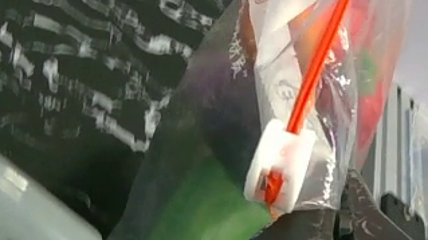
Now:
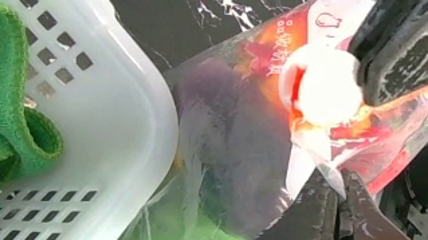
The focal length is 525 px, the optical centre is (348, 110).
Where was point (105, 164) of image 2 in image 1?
out of view
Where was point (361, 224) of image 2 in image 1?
on the gripper
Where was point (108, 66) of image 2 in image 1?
out of view
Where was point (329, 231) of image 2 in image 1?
on the gripper
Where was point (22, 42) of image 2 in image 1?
out of view
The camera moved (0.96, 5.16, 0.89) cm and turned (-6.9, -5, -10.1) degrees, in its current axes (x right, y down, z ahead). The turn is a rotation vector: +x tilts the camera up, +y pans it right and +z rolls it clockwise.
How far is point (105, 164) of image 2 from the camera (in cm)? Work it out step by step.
Match in image 1: out of view, so can't triangulate
Depth by eye: about 21.4 cm
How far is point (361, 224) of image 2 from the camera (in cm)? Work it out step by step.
Match in image 1: it moves with the camera, so can't triangulate
Depth by eye: about 9.9 cm
